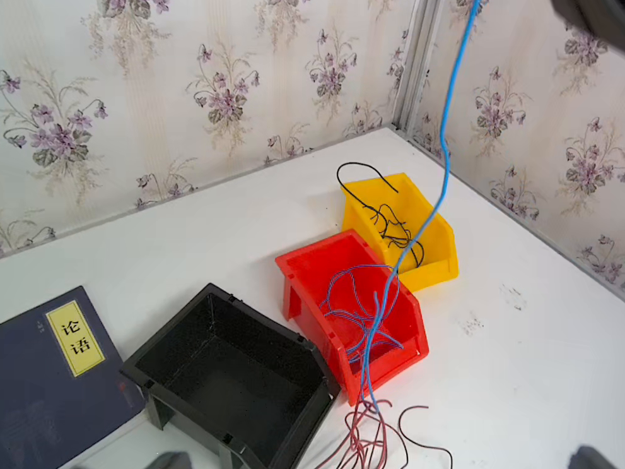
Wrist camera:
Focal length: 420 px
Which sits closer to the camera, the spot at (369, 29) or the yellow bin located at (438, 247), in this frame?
the yellow bin located at (438, 247)

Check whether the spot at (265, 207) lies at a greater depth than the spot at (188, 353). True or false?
True.

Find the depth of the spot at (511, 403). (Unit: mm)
Maybe 504 millimeters.

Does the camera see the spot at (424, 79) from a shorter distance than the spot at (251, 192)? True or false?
False.

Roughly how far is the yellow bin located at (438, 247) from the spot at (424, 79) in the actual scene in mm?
466 millimeters

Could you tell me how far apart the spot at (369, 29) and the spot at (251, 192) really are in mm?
roughly 375 millimeters

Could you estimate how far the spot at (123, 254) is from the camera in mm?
626 millimeters from the camera.

